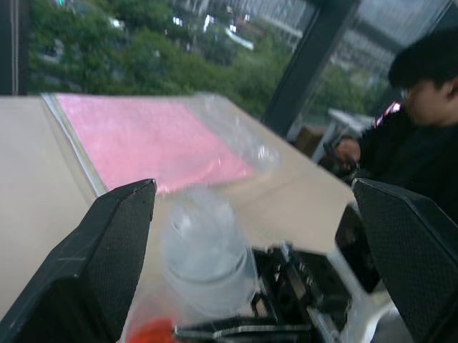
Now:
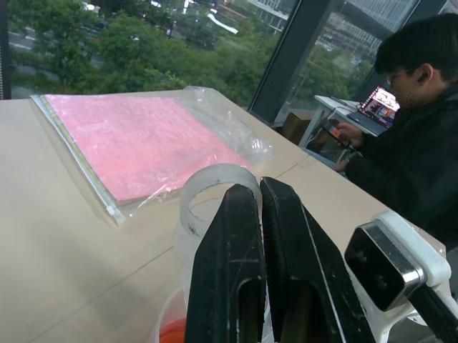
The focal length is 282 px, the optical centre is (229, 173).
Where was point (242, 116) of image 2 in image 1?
[251, 124]
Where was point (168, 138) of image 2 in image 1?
[172, 141]
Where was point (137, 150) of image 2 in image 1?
[139, 150]
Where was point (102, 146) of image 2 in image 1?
[105, 145]
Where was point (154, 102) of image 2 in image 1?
[162, 107]
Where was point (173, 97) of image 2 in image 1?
[183, 103]
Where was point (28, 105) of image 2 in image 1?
[38, 102]
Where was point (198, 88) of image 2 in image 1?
[207, 95]
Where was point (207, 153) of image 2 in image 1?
[210, 158]
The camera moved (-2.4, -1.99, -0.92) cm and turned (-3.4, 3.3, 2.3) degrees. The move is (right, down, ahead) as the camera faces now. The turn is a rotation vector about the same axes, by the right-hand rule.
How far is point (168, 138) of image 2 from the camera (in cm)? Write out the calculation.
Match in image 1: (172, 141)
Lens distortion: small
Corrected for the turn = (172, 141) rotated by (3.4, -3.3, -2.3) degrees = (153, 126)
Shift in x = 153 - 168 = -15 px
Pixels from centre = 153 - 229 = -76 px
Depth = (focal length * move right - pixels from centre * move ahead) / shift = (282 * (-2.4) - (-76) * (-0.92)) / (-15) = (-676.8 - 69.92) / (-15) = -746.72 / (-15) = 49.8 cm
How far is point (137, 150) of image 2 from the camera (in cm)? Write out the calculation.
Match in image 1: (139, 150)
Lens distortion: small
Corrected for the turn = (139, 150) rotated by (3.4, -3.3, -2.3) degrees = (119, 136)
Shift in x = 119 - 137 = -18 px
Pixels from centre = 119 - 229 = -110 px
Depth = (focal length * move right - pixels from centre * move ahead) / shift = (282 * (-2.4) - (-110) * (-0.92)) / (-18) = (-676.8 - 101.2) / (-18) = -778 / (-18) = 43.2 cm
